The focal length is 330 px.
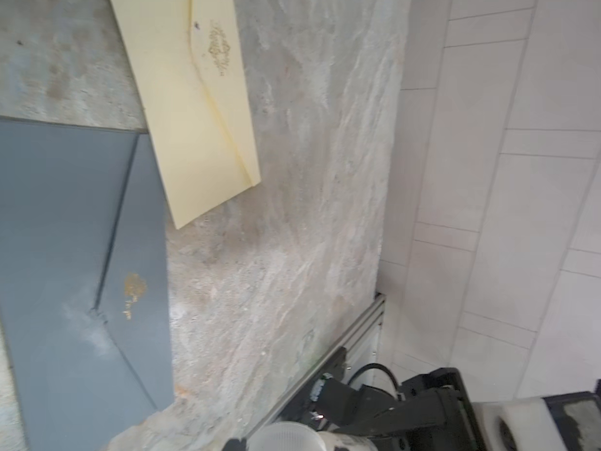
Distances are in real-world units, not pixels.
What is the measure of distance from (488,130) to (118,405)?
0.680 m

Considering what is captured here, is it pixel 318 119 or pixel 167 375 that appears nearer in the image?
pixel 167 375

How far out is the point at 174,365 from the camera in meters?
0.285

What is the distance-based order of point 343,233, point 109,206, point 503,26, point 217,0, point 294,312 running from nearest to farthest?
point 109,206 < point 217,0 < point 294,312 < point 343,233 < point 503,26

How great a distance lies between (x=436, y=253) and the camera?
2.351 ft

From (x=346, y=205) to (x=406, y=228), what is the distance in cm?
26.2

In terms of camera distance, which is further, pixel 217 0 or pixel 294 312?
pixel 294 312

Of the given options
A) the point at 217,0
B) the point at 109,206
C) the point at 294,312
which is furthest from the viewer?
the point at 294,312

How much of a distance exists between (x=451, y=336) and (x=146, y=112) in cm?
73.5

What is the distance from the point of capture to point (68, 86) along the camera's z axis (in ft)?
0.629

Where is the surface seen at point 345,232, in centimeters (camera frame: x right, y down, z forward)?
(7.3, 1.5, 55.1)

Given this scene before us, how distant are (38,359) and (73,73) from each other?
0.164 metres

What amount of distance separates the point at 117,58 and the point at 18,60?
5.4 centimetres

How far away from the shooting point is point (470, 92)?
0.634m

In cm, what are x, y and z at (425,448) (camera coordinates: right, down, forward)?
(9.4, 15.6, 23.4)

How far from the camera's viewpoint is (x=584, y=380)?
613 mm

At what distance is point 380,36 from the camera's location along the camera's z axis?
0.524m

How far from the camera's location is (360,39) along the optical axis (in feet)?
1.560

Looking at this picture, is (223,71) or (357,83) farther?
(357,83)

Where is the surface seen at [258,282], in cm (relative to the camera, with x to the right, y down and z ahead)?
(-5.0, 6.3, 37.2)

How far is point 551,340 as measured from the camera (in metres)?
0.630

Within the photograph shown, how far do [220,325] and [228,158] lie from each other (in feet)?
0.517

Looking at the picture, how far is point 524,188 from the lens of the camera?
2.016 feet
